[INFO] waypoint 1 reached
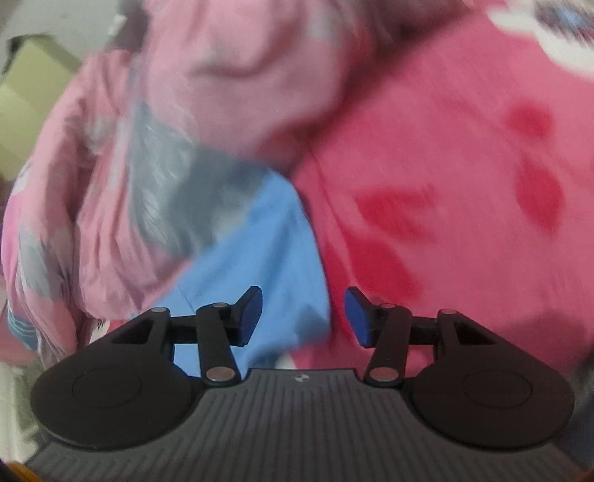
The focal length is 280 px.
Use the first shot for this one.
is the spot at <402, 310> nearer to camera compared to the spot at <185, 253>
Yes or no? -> yes
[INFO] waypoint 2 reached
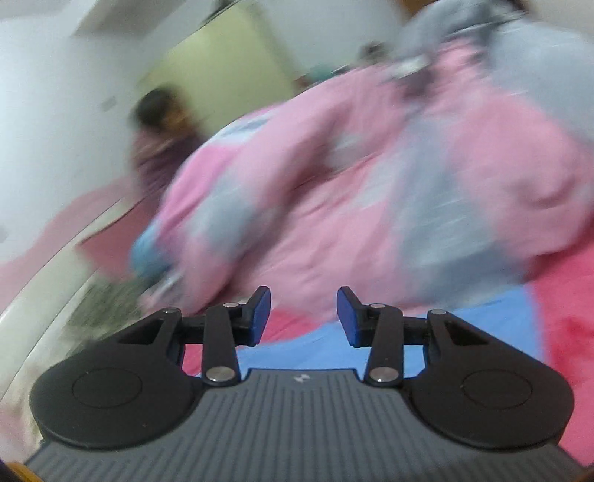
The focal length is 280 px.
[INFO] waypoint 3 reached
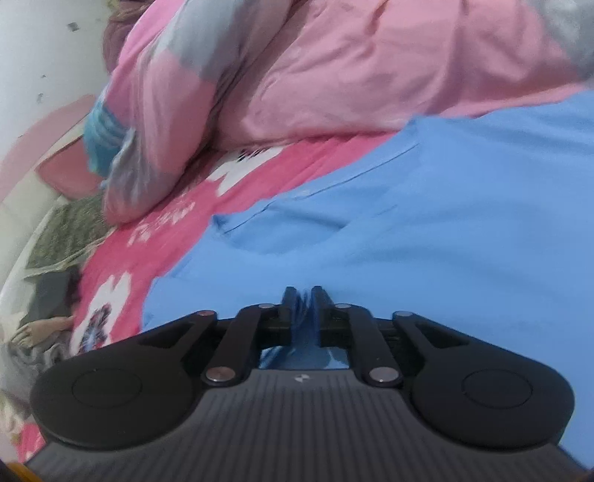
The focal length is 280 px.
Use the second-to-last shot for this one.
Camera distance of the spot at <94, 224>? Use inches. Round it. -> 46 in
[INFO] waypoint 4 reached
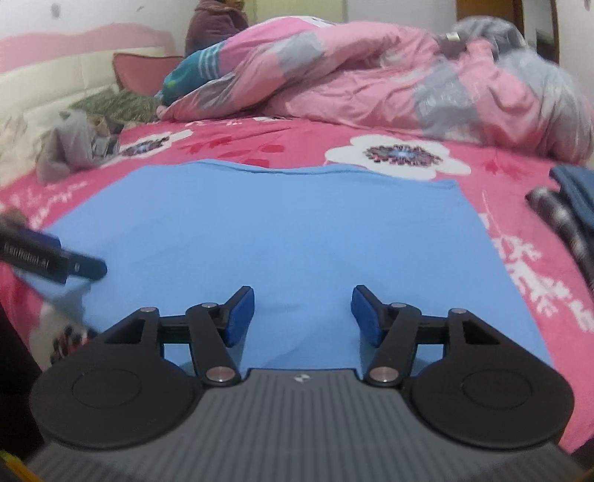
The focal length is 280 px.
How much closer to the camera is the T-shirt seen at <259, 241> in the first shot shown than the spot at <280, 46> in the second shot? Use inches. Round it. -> 65 in
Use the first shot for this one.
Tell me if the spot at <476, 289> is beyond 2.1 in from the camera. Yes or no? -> yes
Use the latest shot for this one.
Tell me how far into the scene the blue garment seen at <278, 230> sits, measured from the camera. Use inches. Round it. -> 9 in
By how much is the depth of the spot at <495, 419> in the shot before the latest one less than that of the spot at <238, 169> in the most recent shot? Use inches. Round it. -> 13 in
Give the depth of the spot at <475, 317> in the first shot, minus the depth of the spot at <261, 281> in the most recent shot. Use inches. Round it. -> -2 in
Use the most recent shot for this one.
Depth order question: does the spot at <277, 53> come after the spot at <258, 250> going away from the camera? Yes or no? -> yes
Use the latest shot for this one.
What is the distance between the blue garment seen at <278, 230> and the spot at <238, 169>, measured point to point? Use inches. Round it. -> 7 in
